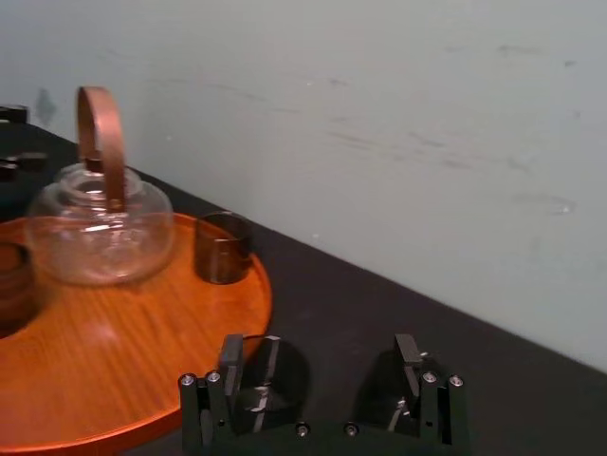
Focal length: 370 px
Checking: how far is the surface at (180, 304) from the surface at (252, 143) in inches? Number only.
=> 10.4
Which has the lower depth value, the surface at (252, 143) or the surface at (54, 257)?
=> surface at (54, 257)
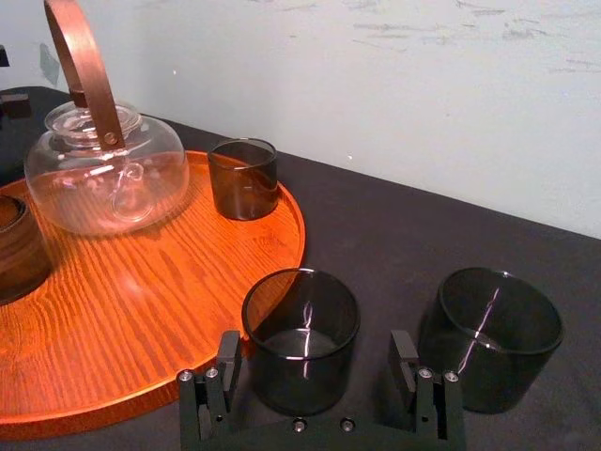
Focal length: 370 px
Checking: how far is the surface at (176, 362) from the surface at (149, 88) in inches? Number only.
=> 19.9
Which has the lower depth value, the surface at (150, 383) or the surface at (149, 88)?
=> surface at (150, 383)
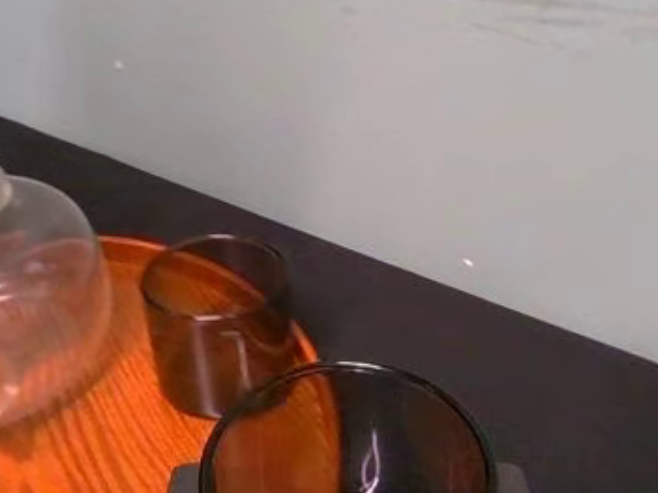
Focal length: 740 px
Checking: how far is the surface at (516, 4) from the surface at (602, 175) in inches? Number only.
=> 3.5
Which has the lower depth value, the surface at (104, 150) or the surface at (94, 252)?
=> surface at (94, 252)
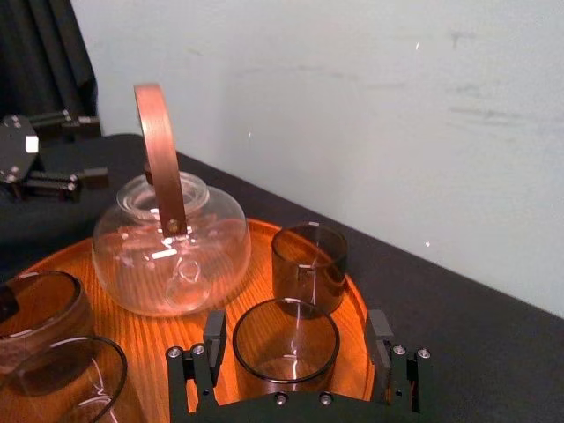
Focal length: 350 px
Checking: how far is the surface at (371, 76) from the surface at (107, 293) in inches? Number only.
=> 13.1
Which has the lower depth value, the surface at (371, 76) or the surface at (107, 64)?
=> surface at (371, 76)
